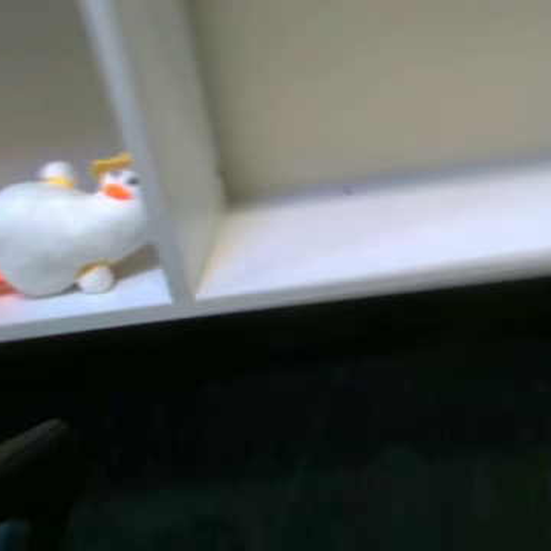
(1) How far apart sideways are the gripper tips and the white duck, and in what direction?
Solution: left 0.191 m
(2) Does the TCP fall short of the white duck after 0.31 m along its heading? Yes or no?
Solution: no
